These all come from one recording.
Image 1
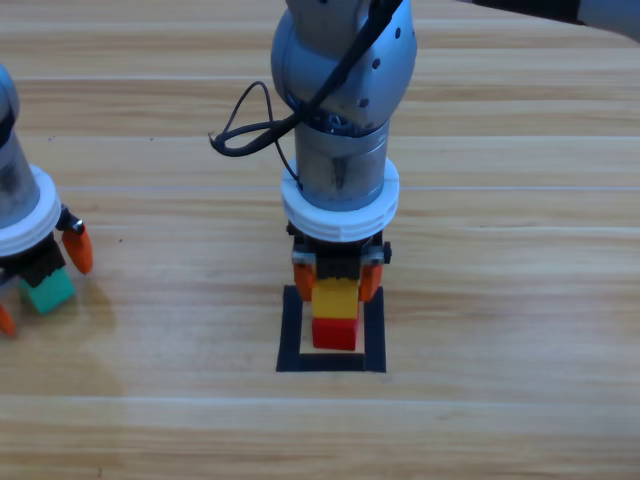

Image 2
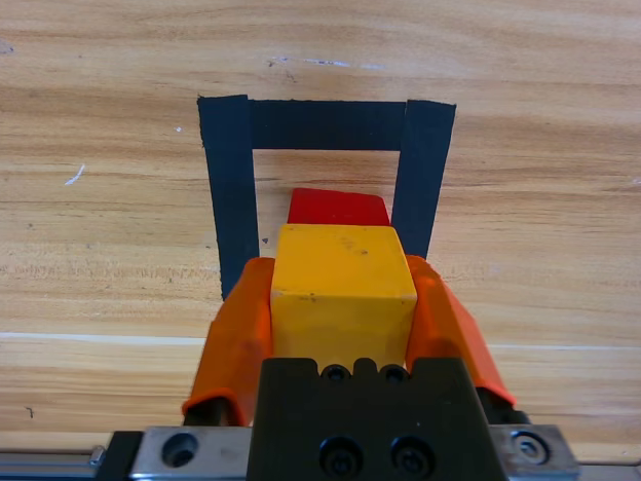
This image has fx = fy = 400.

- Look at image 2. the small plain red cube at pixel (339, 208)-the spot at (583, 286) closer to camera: the small plain red cube at pixel (339, 208)
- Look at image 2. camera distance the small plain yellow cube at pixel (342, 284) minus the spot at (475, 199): -6.4 centimeters
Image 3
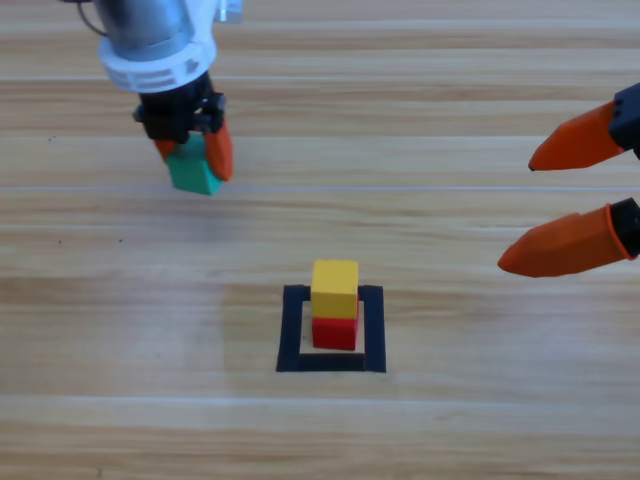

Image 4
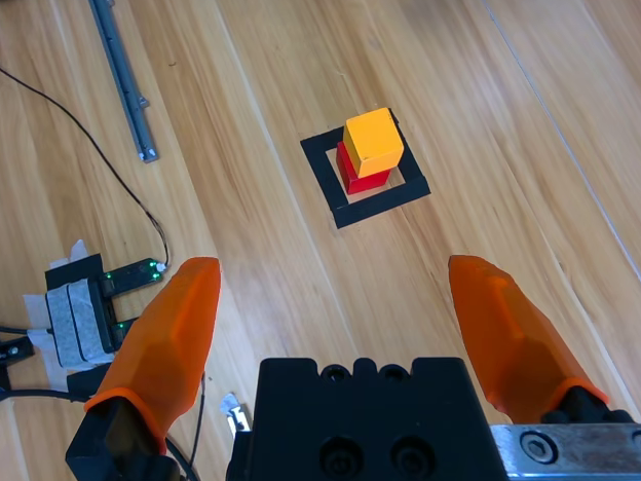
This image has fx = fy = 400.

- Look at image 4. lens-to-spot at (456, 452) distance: 6.5 centimeters
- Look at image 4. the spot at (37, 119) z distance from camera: 42.6 centimeters
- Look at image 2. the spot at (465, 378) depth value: 7.9 centimeters
